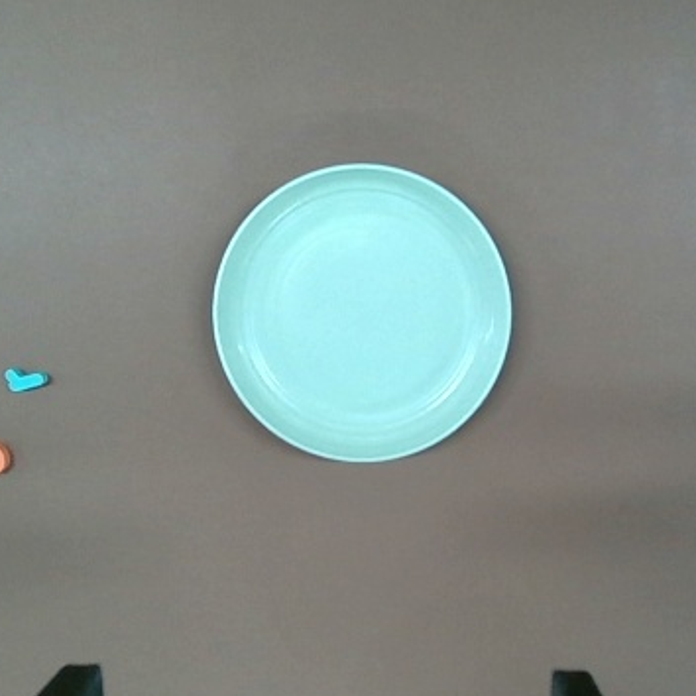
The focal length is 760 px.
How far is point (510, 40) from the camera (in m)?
0.49
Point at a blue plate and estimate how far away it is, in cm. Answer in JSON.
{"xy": [360, 293], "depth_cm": 52.5}
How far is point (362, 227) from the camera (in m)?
0.51
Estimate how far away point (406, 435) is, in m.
0.53
